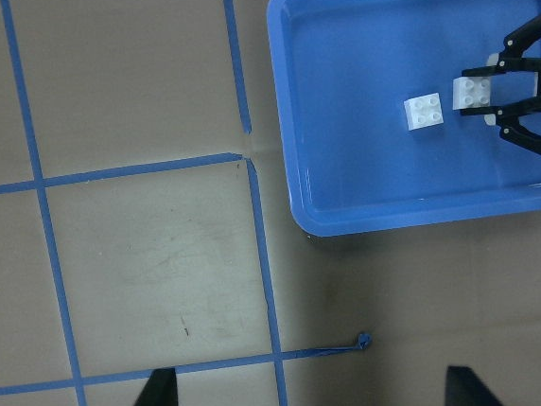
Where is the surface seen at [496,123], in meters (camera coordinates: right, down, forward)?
(0.223, -0.078, 0.428)

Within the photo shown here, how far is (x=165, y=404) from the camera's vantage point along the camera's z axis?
0.427ft

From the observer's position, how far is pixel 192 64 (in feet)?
1.604

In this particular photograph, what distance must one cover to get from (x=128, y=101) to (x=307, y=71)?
0.665 feet

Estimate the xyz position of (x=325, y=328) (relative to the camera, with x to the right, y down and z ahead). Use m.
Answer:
(0.065, 0.149, 0.513)

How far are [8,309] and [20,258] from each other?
6.5 cm

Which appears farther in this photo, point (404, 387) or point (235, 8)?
point (404, 387)

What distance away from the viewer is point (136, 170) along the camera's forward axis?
0.502 metres

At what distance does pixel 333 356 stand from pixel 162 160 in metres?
0.304

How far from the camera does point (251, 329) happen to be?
516mm

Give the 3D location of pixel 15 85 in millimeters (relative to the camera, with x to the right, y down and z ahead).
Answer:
(-284, -131, 497)

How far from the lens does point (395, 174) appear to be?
492mm

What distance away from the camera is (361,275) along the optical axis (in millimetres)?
505

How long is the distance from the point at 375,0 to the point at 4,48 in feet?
1.351

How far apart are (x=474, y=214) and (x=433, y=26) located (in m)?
0.209

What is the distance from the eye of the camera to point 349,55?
0.481 meters

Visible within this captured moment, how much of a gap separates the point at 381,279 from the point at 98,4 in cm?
44.1

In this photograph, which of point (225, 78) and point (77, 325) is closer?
point (225, 78)

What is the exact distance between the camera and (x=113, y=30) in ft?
1.601

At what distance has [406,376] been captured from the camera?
0.516 metres
